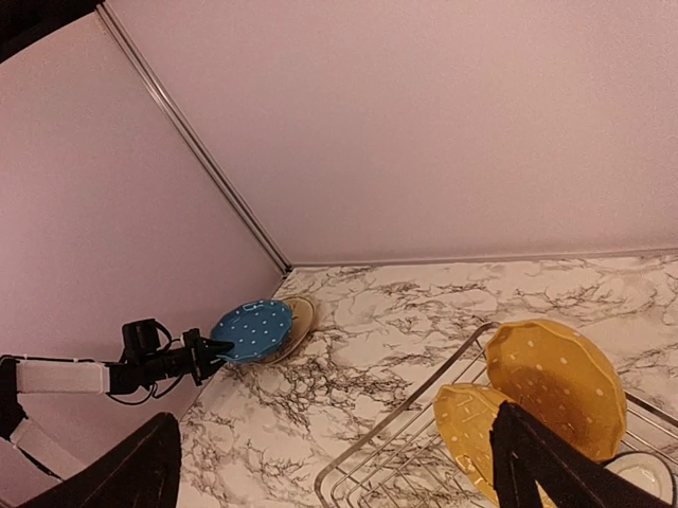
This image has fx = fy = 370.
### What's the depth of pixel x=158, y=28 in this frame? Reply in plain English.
Pixel x=158, y=28 sits about 692mm away.

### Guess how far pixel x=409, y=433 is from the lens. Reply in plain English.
Maybe 483mm.

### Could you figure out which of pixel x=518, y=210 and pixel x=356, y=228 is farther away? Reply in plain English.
Pixel x=356, y=228 is farther.

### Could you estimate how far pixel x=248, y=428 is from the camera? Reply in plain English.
That's 648mm.

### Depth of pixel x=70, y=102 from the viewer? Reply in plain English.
Maybe 665mm.

